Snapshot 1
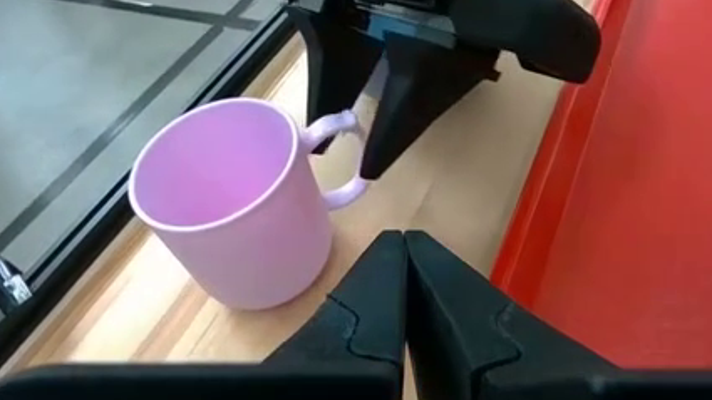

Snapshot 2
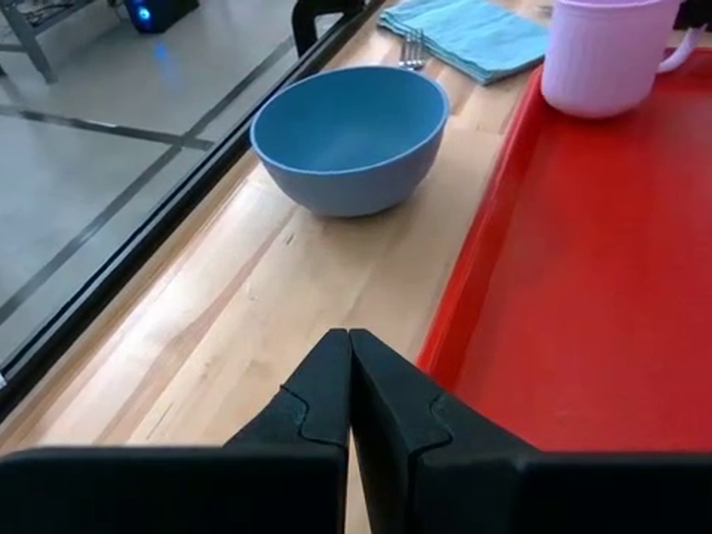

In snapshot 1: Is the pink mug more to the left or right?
left
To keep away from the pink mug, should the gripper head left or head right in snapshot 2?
left
